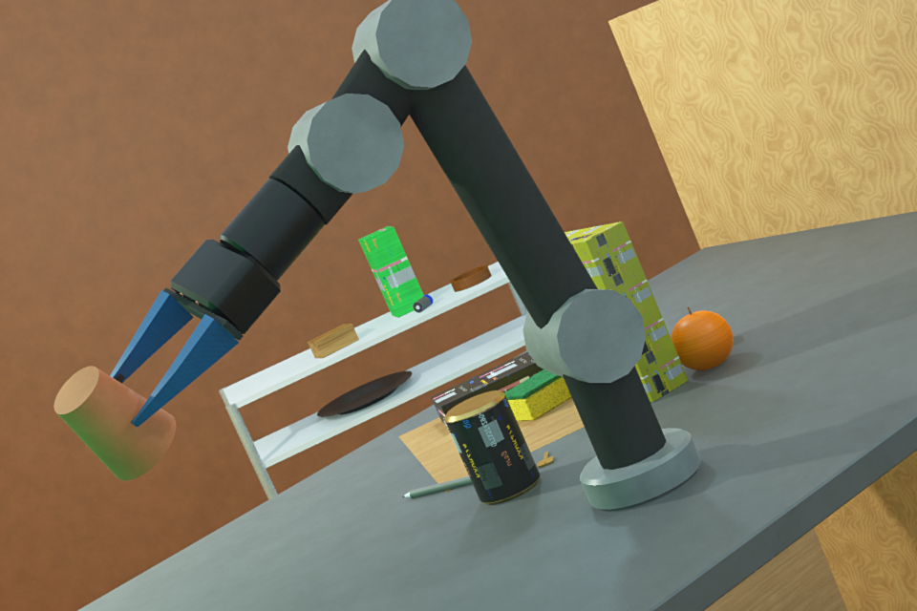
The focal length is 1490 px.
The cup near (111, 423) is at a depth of 1.3 metres.
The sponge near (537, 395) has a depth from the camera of 1.9 metres.
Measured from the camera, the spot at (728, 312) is 2.1 metres away.
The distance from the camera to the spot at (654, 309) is 1.8 metres.
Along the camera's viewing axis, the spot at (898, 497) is 2.5 metres out.
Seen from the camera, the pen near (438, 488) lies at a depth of 1.8 metres.
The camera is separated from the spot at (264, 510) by 2.1 metres.
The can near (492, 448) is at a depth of 1.6 metres.
